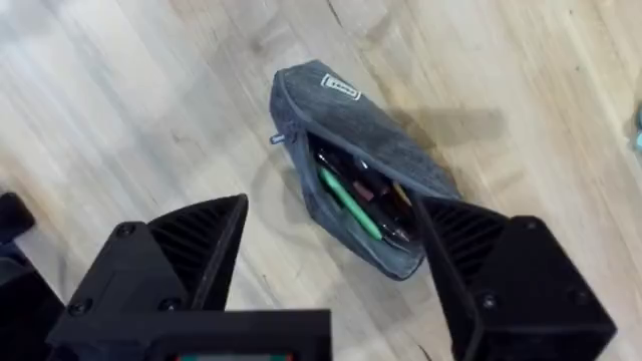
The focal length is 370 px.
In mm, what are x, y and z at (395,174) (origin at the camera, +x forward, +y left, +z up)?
(306, -59, 1)

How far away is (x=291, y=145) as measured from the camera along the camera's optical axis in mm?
323

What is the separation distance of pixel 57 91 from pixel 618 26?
0.576 meters

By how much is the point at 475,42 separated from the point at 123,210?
0.419 meters

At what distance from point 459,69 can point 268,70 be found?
0.638ft

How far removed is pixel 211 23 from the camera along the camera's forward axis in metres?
0.372

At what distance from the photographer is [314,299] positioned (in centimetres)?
42.9

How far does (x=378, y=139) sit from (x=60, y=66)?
34.5 cm

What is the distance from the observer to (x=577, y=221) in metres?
0.396

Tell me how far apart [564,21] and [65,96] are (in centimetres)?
51.7

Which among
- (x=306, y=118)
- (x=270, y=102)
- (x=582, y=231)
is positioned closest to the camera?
(x=306, y=118)

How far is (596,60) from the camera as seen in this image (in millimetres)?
362

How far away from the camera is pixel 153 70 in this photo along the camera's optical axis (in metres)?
0.385

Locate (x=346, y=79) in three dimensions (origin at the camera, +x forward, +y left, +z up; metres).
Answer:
(0.377, -0.022, 0.099)

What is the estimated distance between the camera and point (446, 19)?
36.1cm

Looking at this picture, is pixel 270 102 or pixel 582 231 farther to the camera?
pixel 582 231

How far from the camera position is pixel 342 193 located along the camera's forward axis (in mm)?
355

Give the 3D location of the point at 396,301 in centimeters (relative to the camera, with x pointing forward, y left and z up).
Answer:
(42.4, -8.2, -14.6)

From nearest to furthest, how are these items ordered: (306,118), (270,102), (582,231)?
1. (306,118)
2. (270,102)
3. (582,231)

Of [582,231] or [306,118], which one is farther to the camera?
[582,231]

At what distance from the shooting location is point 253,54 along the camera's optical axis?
1.235ft

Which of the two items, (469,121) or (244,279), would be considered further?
(244,279)

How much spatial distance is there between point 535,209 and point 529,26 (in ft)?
0.616
